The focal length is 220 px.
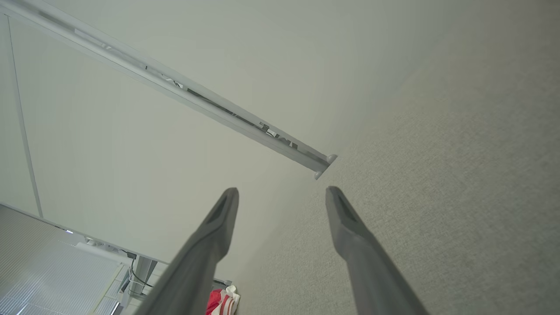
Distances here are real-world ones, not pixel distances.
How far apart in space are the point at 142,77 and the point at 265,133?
382 mm

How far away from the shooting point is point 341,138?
0.694m

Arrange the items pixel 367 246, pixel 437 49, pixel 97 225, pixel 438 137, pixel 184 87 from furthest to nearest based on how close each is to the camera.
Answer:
pixel 97 225
pixel 184 87
pixel 437 49
pixel 438 137
pixel 367 246

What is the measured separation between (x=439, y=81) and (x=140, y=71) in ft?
2.235

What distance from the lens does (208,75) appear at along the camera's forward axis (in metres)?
0.619

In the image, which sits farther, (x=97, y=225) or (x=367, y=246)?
(x=97, y=225)

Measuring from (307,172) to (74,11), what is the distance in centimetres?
82.0

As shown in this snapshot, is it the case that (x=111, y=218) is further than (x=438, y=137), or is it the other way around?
(x=111, y=218)

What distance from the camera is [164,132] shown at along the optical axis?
2.346ft

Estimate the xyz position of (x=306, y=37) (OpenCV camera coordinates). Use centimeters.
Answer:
(6.8, -29.8, 54.0)

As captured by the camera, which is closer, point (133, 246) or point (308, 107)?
point (308, 107)

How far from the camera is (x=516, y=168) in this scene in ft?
0.447

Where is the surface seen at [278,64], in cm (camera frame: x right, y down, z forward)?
(-0.1, -24.9, 58.3)

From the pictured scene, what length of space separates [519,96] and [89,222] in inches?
56.66

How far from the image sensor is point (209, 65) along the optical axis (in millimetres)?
603

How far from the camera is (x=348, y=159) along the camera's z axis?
1.217ft

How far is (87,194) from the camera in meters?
0.905

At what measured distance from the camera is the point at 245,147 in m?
0.728

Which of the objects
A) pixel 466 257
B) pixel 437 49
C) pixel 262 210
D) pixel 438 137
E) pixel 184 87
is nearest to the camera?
pixel 466 257

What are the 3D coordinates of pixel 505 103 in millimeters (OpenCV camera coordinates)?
(180, -43, 163)

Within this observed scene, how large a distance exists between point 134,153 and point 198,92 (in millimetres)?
359

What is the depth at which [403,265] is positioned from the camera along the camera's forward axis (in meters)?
0.177

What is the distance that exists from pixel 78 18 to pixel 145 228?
0.841 metres
